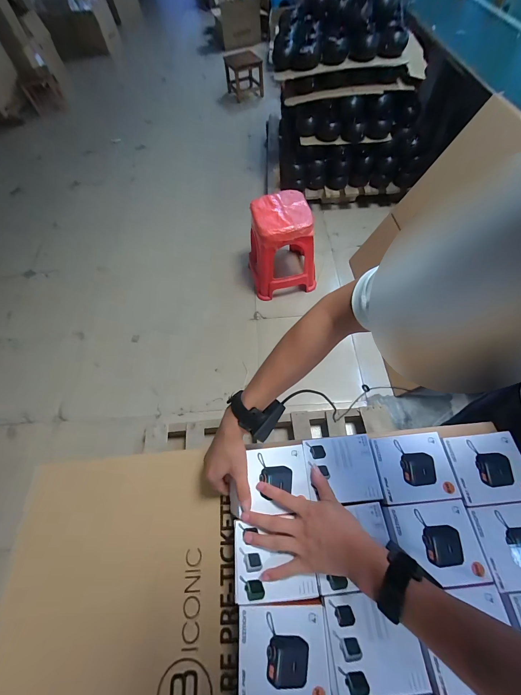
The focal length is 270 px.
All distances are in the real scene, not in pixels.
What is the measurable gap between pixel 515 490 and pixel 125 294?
178.1cm

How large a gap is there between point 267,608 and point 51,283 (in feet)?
6.392

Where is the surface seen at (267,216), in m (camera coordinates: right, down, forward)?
(0.033, -0.572, 1.178)

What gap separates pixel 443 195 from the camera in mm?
1241

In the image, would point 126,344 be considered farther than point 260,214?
Yes

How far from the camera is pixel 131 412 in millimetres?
1253

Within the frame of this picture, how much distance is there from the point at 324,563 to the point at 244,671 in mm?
157

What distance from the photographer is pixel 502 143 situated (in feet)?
3.395

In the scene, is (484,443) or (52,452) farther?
(52,452)

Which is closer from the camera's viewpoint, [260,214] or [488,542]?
[488,542]

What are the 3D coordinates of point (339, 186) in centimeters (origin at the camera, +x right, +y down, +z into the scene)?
(48.5, -99.1, 164.9)

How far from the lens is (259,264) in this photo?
144.3 cm

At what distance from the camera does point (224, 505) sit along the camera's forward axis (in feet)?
1.560

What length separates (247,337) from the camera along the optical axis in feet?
4.610

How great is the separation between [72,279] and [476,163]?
7.023 feet

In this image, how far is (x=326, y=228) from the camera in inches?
68.29

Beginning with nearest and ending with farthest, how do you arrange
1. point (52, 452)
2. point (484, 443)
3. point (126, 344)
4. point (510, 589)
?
point (510, 589), point (484, 443), point (52, 452), point (126, 344)

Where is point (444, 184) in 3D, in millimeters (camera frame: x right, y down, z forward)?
(817, -726, 1185)

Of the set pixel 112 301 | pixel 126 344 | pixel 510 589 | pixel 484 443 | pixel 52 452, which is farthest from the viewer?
pixel 112 301

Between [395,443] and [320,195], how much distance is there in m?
1.687

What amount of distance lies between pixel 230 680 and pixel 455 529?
1.244 ft

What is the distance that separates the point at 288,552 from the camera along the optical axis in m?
0.387

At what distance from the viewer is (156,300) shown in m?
1.618
